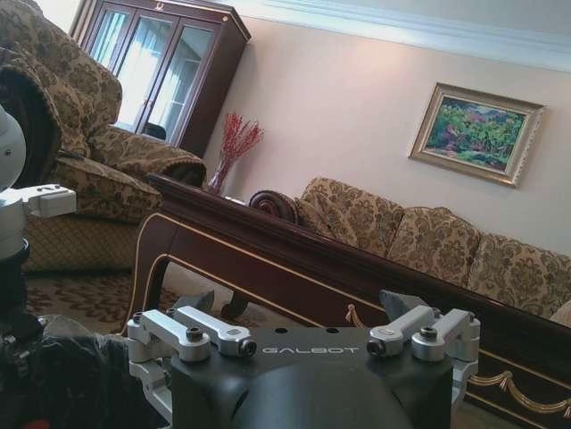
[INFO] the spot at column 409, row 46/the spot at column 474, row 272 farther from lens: spot at column 409, row 46
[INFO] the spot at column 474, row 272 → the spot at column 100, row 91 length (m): 2.52
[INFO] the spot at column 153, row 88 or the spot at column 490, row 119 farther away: spot at column 153, row 88
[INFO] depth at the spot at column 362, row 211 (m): 2.58
